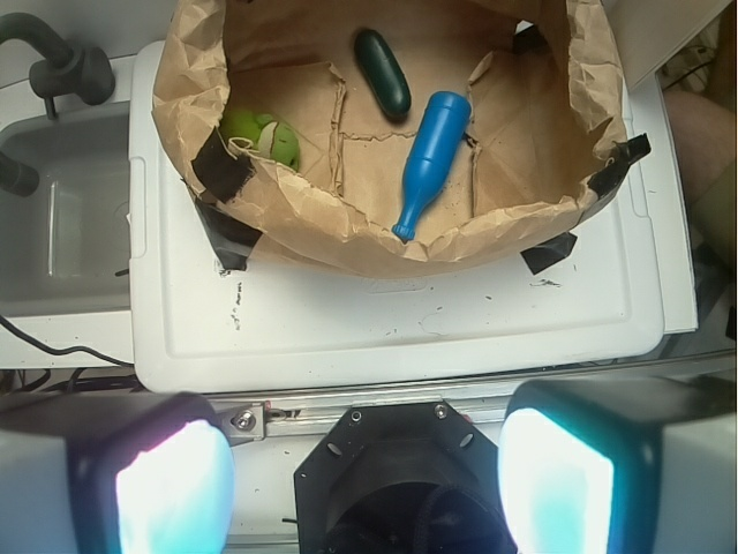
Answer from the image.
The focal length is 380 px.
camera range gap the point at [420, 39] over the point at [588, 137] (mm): 90
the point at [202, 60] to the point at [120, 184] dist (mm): 250
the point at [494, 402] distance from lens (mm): 282
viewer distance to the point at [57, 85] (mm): 305
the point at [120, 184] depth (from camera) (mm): 393
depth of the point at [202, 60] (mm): 204
